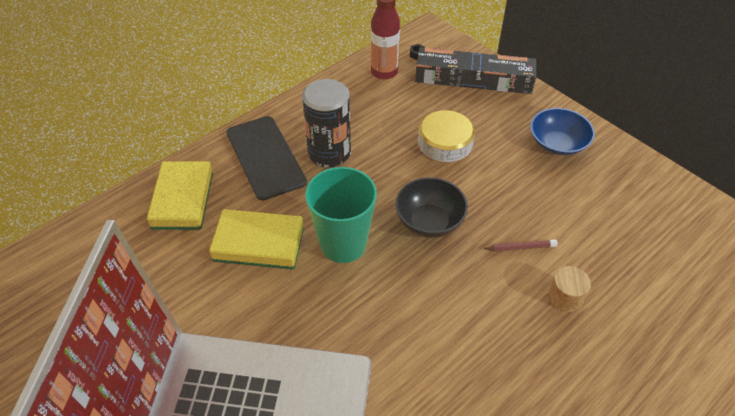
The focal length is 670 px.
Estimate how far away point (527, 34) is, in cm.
145.9
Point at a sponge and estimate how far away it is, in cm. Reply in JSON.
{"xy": [180, 195], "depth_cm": 94.0}
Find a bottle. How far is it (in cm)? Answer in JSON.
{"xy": [385, 40], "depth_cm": 107.5}
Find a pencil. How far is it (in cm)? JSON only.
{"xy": [522, 245], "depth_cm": 90.4}
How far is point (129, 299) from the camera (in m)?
0.69
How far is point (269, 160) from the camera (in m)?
1.00
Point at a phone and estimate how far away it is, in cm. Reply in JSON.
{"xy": [266, 158], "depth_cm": 100.9}
